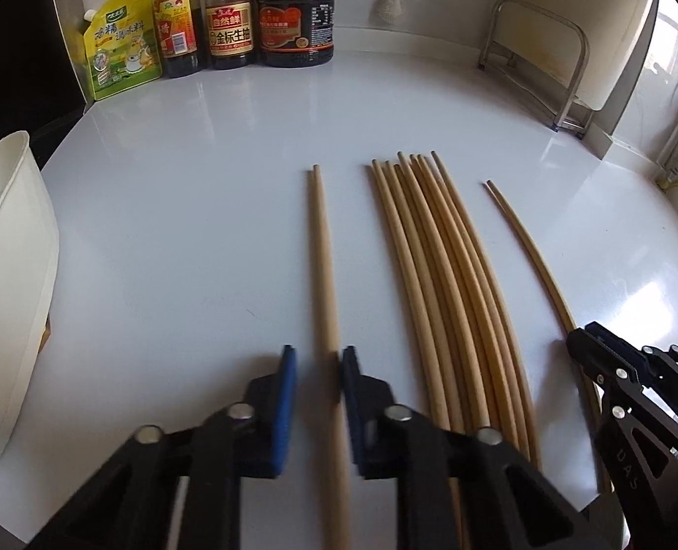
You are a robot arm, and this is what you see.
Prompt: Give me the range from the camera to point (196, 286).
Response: Roughly 0.145 meters.

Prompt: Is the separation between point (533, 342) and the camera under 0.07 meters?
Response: nope

